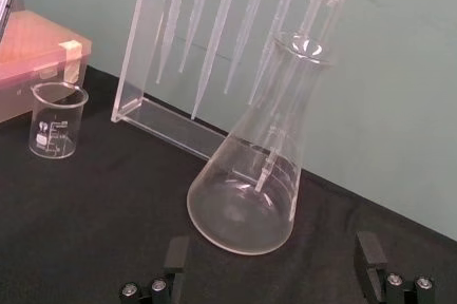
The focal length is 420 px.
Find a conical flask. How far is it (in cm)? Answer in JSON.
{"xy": [241, 201], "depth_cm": 31.1}
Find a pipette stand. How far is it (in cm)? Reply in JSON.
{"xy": [137, 106], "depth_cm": 41.6}
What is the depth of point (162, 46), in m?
0.416
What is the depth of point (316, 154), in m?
0.699
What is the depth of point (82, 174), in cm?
31.9
